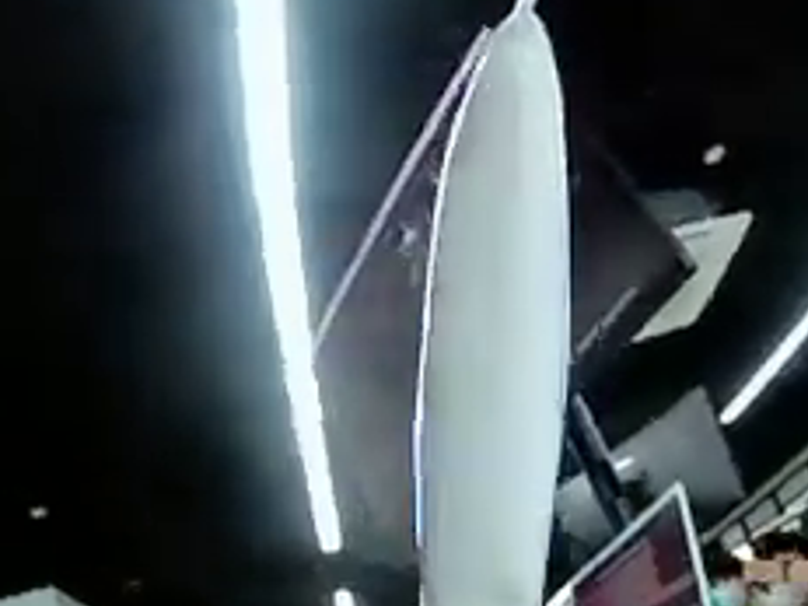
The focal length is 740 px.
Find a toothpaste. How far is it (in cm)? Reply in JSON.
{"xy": [487, 506], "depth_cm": 6.7}
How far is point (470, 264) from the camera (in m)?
0.065
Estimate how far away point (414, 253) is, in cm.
87.4
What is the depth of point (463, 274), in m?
0.066
